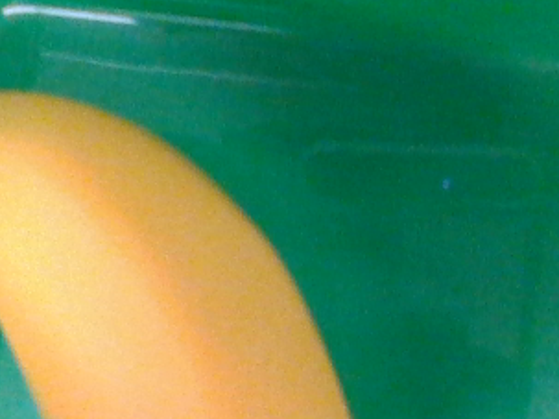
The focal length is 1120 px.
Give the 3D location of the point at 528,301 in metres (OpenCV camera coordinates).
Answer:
(0.044, 0.016, 0.202)

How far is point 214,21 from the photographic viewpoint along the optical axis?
20.0cm

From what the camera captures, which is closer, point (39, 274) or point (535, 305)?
point (39, 274)

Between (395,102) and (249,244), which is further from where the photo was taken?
(395,102)

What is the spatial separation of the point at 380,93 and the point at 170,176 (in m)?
0.076

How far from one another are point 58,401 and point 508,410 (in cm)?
10.1

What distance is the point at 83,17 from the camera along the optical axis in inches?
7.89

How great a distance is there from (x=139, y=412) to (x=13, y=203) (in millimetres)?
28

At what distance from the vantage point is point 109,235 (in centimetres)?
12.4

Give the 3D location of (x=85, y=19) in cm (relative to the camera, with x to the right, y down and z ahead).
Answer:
(-3.4, -3.4, 20.0)

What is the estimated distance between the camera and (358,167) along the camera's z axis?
0.659 feet

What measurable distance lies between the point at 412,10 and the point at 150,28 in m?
0.046

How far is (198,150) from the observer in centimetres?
20.2

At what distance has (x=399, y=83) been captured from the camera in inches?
7.87

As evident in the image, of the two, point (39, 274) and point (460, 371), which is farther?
point (460, 371)

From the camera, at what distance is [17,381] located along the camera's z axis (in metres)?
0.204

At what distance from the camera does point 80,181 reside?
0.417ft

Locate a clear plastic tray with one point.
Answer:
(539, 360)
